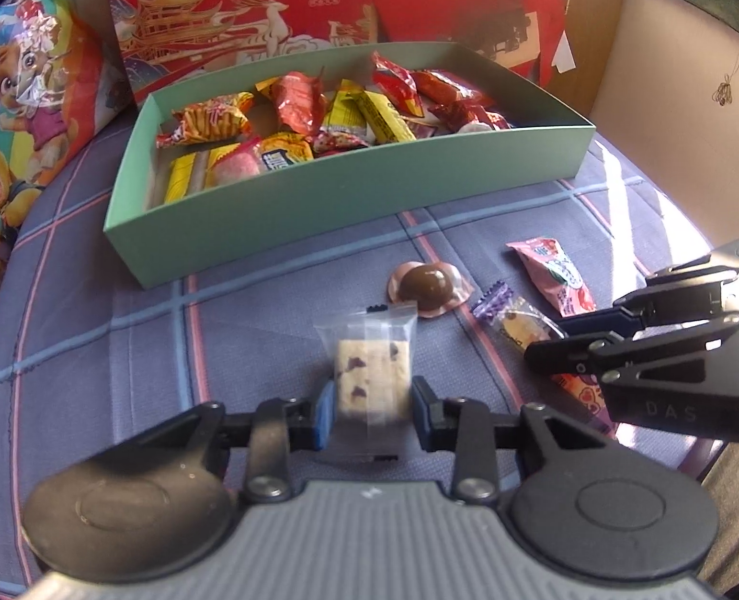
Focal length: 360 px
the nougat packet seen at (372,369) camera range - 15.3 cm.
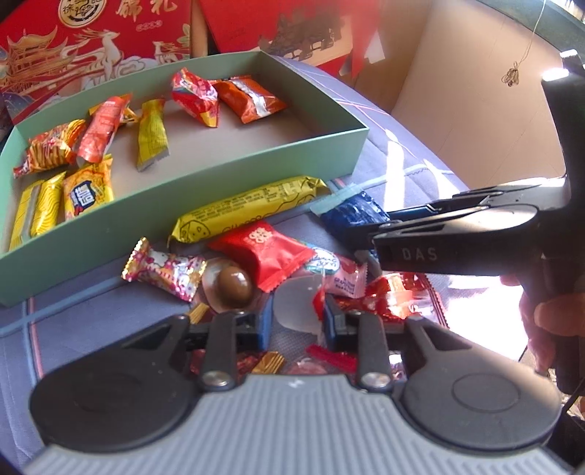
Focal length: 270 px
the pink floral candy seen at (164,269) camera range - 17.5 cm.
